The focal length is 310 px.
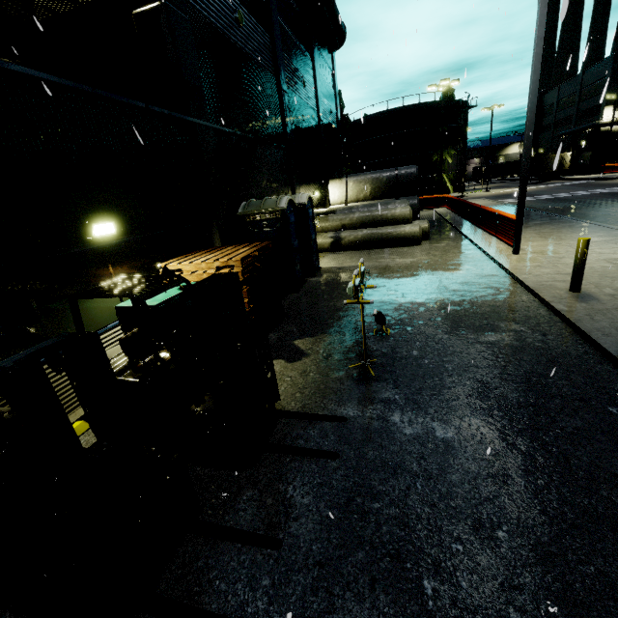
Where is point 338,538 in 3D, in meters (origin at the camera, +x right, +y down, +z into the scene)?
(0.27, 2.11, 2.85)

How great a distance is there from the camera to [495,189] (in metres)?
43.7

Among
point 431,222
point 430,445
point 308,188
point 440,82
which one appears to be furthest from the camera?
point 440,82

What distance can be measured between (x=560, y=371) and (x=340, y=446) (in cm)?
359

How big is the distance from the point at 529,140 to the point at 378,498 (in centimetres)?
1096

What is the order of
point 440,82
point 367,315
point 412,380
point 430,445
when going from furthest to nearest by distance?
1. point 440,82
2. point 367,315
3. point 412,380
4. point 430,445

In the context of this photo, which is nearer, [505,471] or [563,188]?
[505,471]

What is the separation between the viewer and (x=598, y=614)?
2156 millimetres

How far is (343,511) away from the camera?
121 inches

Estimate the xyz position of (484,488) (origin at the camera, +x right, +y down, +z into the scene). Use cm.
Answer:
(177, 181, 312)

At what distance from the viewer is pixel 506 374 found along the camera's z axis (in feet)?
15.6

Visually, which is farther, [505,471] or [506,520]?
[505,471]

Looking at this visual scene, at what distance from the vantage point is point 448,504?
3.01m

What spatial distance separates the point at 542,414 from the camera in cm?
392

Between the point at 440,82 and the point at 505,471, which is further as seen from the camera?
the point at 440,82

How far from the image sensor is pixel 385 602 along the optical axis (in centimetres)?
237

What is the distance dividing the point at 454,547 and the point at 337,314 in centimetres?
561

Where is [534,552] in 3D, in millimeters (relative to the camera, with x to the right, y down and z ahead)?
(1857, 2008, 2545)

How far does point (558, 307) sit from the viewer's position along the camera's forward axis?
6352 mm

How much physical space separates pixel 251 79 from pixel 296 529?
558 inches

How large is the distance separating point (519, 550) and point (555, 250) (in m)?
10.9

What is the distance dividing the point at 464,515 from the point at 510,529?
14.1 inches

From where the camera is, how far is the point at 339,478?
3432 mm
